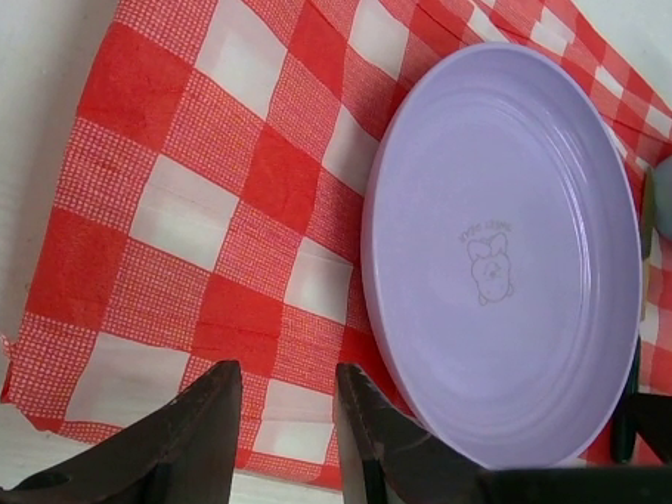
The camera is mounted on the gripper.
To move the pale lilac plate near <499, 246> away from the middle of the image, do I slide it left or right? right
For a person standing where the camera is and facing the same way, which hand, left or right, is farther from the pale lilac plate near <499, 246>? left
